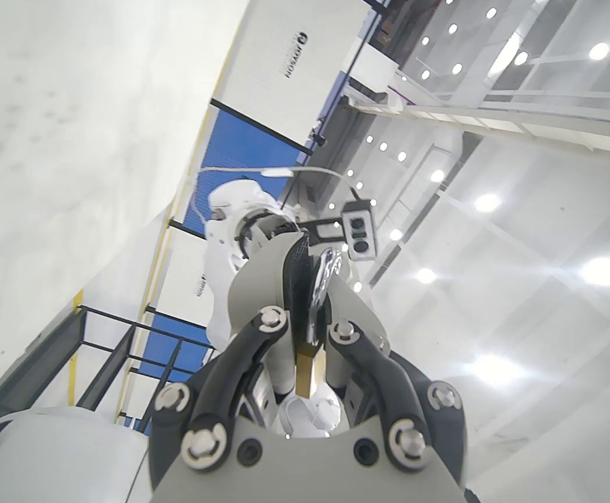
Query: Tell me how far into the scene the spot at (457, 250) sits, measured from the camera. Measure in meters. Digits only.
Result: 9.08
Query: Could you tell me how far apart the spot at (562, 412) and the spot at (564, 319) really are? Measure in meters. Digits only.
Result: 2.08
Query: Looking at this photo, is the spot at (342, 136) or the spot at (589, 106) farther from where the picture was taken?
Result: spot at (342, 136)
